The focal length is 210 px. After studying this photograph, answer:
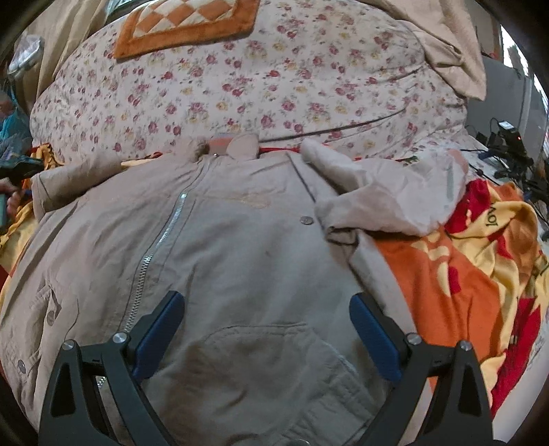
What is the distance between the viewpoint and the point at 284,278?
160 mm

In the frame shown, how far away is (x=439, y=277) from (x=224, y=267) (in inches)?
7.75

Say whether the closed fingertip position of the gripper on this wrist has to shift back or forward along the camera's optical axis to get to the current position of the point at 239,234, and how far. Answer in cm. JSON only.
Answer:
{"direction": "forward", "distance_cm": 6.5}

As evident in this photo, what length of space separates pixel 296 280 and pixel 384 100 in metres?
0.498

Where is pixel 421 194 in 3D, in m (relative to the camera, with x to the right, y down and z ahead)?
(0.237, -0.061, 0.249)

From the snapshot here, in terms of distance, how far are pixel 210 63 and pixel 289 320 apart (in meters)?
0.537

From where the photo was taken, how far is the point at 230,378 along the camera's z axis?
0.100m

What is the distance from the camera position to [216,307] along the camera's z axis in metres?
0.134

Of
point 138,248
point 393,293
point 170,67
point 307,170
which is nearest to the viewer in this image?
point 393,293

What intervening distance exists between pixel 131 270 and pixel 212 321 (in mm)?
85

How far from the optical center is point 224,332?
4.80 inches

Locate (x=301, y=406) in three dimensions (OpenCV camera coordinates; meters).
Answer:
(0.020, 0.094, 0.085)

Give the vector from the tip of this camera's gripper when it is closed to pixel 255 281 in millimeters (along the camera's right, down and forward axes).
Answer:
(-8, -2, 27)

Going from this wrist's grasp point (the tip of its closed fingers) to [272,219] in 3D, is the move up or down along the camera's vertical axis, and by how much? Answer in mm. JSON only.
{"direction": "up", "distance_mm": 53}

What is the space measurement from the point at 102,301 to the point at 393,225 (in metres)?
0.254

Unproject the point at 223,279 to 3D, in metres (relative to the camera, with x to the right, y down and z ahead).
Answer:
(-0.031, 0.033, 0.152)

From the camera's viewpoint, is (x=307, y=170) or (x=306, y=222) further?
(x=307, y=170)

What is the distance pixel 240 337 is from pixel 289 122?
40.3cm

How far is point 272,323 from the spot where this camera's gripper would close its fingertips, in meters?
0.023

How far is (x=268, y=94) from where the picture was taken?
14.98 inches

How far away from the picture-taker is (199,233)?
0.192m

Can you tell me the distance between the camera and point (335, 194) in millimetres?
232

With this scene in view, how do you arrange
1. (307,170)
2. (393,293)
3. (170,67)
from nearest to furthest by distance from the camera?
(393,293), (307,170), (170,67)

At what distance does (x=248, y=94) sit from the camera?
37.9cm

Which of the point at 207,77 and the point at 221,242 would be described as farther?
the point at 207,77

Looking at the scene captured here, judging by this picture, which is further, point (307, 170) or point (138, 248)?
point (307, 170)

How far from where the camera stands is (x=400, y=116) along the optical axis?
0.374 meters
